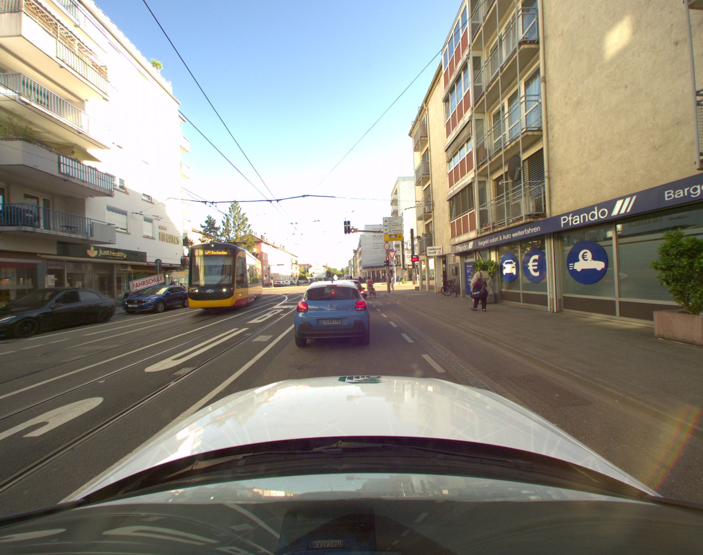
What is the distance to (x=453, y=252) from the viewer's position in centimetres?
1460

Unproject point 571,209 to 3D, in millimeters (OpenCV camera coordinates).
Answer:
(6152, -1876, 7538)

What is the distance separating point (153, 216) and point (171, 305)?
274 inches

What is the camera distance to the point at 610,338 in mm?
5067

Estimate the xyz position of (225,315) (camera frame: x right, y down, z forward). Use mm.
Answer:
(-5840, 1758, 11762)

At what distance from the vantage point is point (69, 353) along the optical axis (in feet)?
19.8

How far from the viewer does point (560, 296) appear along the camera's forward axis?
812 cm

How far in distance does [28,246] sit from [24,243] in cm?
18

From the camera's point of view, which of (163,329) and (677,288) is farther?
(163,329)

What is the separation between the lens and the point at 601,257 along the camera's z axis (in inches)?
268

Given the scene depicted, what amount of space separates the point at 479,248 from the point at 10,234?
21.2m

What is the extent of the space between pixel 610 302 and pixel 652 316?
1945 millimetres

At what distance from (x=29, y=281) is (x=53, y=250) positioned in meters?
1.71

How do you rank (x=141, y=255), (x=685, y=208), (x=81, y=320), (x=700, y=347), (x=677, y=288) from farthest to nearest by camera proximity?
(x=141, y=255) > (x=81, y=320) > (x=685, y=208) > (x=677, y=288) > (x=700, y=347)

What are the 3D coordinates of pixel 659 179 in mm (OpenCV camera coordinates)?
(6267, -1962, 5441)

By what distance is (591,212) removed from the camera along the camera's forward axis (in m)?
6.41

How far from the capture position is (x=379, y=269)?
7128 centimetres

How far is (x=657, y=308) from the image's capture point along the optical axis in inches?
221

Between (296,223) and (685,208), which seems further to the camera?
(296,223)

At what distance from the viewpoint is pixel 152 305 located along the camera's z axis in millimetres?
14695

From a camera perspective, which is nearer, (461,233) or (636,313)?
(636,313)

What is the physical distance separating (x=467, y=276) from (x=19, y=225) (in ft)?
72.3

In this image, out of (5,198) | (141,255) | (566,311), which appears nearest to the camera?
(566,311)
